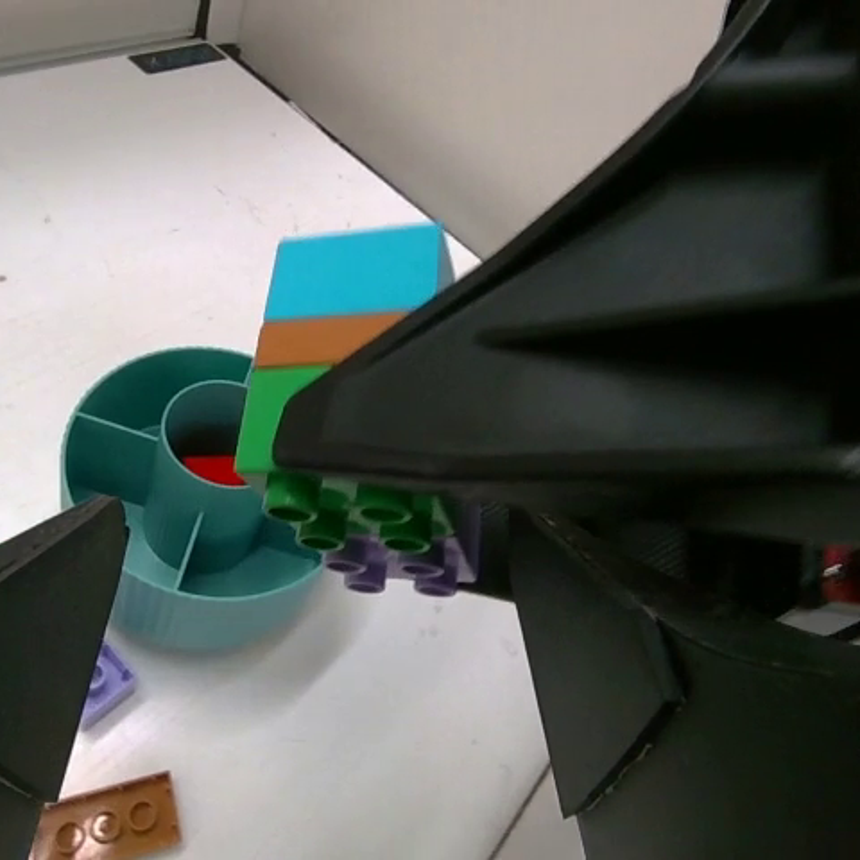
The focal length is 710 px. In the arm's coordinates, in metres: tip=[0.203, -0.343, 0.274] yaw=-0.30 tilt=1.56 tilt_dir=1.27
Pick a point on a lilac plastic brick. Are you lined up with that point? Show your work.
Lilac plastic brick: pixel (113, 681)
Going straight down, the gripper lands at: (312, 515)
Error right in the picture ≈ -0.027 m
Error up in the picture ≈ 0.045 m, ignoring height (the point only appears below the landing spot because of the viewpoint)
Picture right, in the arm's axes = (cos(yaw), sin(yaw)) = (cos(-0.30), sin(-0.30)) = (0.955, -0.296)
Picture up, in the arm's axes = (-sin(yaw), cos(yaw)) = (0.296, 0.955)
Move = error right × picture right + error up × picture up = -0.027 × (0.955, -0.296) + 0.045 × (0.296, 0.955) = (-0.012, 0.051) m
Target = tip + move = (0.203, -0.343) + (-0.012, 0.051) = (0.191, -0.292) m
Length of the move = √((-0.012)² + 0.051²) = 0.052 m
Lined up (within 0.02 m)? 0.052 ≥ 0.02, so no
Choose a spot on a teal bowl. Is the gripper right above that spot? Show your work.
Teal bowl: pixel (217, 574)
Going straight down, the gripper lands at: (312, 515)
Error right in the picture ≈ 0.015 m, ignoring height (the point only appears left of the landing spot because of the viewpoint)
Error up in the picture ≈ 0.106 m, ignoring height (the point only appears below the landing spot because of the viewpoint)
Picture right, in the arm's axes = (cos(yaw), sin(yaw)) = (cos(-0.30), sin(-0.30)) = (0.955, -0.296)
Picture up, in the arm's axes = (-sin(yaw), cos(yaw)) = (0.296, 0.955)
Move = error right × picture right + error up × picture up = 0.015 × (0.955, -0.296) + 0.106 × (0.296, 0.955) = (0.046, 0.097) m
Target = tip + move = (0.203, -0.343) + (0.046, 0.097) = (0.249, -0.246) m
Length of the move = √(0.046² + 0.097²) = 0.107 m
Lined up (within 0.02 m)? 0.107 ≥ 0.02, so no
